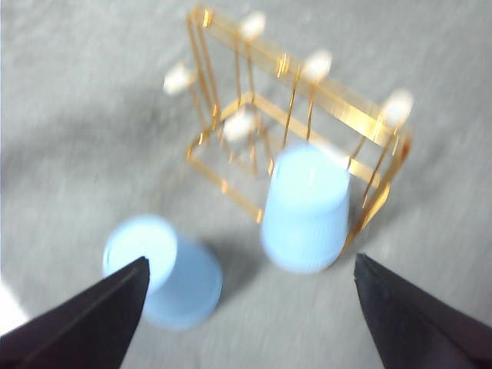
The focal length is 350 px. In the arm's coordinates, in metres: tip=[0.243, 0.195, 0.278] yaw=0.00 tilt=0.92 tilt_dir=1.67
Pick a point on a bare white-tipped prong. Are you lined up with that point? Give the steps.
Bare white-tipped prong: at (178, 78)
Spot straight below the gripper: (284, 346)
Gap right in the picture ≈ -0.078 m
Gap up in the picture ≈ 0.199 m
Picture right, in the arm's axes = (cos(yaw), sin(yaw)) = (cos(0.00), sin(0.00)) = (1.000, 0.000)
Picture up, in the arm's axes = (-sin(yaw), cos(yaw)) = (0.000, 1.000)
Move = gap right × picture right + gap up × picture up = -0.078 × (1.000, 0.000) + 0.199 × (0.000, 1.000) = (-0.078, 0.199) m
Target = tip + move = (0.243, 0.195) + (-0.078, 0.199) = (0.165, 0.394) m
Distance to move = √((-0.078)² + 0.199²) = 0.214 m
Lined up (within 0.02 m)? 0.214 ≥ 0.02, so no
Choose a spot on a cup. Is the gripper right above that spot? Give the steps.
Cup: at (304, 226)
Spot straight below the gripper: (284, 346)
Gap right in the picture ≈ 0.023 m
Gap up in the picture ≈ 0.066 m
Picture right, in the arm's axes = (cos(yaw), sin(yaw)) = (cos(0.00), sin(0.00)) = (1.000, 0.000)
Picture up, in the arm's axes = (-sin(yaw), cos(yaw)) = (0.000, 1.000)
Move = gap right × picture right + gap up × picture up = 0.023 × (1.000, 0.000) + 0.066 × (0.000, 1.000) = (0.023, 0.066) m
Target = tip + move = (0.243, 0.195) + (0.023, 0.066) = (0.266, 0.261) m
Distance to move = √(0.023² + 0.066²) = 0.070 m
Lined up (within 0.02 m)? 0.070 ≥ 0.02, so no
